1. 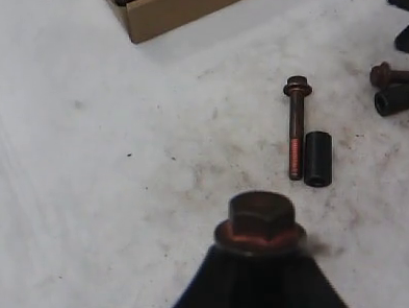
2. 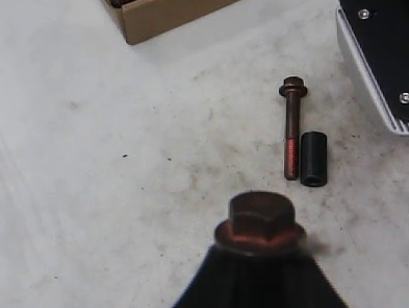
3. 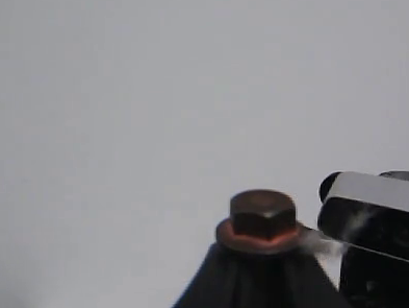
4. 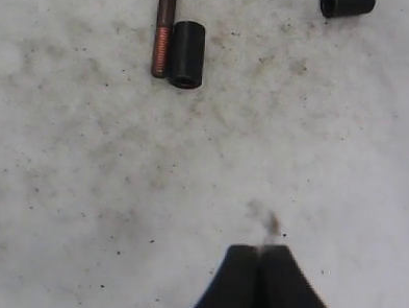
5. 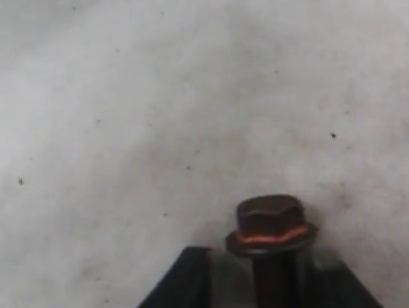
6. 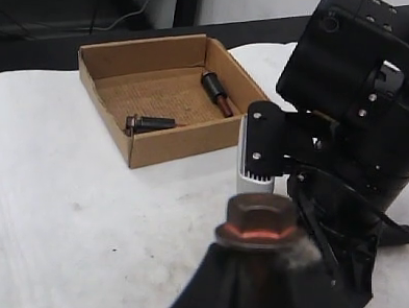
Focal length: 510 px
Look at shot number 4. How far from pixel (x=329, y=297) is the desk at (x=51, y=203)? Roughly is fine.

About 6 in

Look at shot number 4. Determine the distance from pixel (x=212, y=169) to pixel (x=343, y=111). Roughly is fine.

About 4 in

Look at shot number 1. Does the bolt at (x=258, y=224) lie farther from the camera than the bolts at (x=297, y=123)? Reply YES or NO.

NO

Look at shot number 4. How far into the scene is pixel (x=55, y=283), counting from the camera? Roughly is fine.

About 10 in

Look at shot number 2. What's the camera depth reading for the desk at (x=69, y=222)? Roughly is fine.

About 13 in

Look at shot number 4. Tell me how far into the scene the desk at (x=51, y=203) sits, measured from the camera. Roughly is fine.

About 10 in

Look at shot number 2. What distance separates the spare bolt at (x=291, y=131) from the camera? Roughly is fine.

About 14 in

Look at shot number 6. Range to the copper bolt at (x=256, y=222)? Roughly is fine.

About 4 in

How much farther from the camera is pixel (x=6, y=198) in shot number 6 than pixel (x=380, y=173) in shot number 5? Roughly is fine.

12 in

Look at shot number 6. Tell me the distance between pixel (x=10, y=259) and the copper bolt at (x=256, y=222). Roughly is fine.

About 13 in

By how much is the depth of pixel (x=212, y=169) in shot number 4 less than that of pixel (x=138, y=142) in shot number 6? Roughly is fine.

7 in

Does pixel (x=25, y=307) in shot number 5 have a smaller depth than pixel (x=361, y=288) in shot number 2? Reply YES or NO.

YES

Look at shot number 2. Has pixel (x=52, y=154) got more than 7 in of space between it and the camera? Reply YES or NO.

YES

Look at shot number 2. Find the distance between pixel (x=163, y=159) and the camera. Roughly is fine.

About 14 in

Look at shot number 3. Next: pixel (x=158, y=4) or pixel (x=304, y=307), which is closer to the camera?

Pixel (x=304, y=307)

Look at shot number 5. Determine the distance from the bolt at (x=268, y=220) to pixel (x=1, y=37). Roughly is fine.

About 3 in

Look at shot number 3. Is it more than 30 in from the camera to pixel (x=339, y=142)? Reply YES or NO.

NO

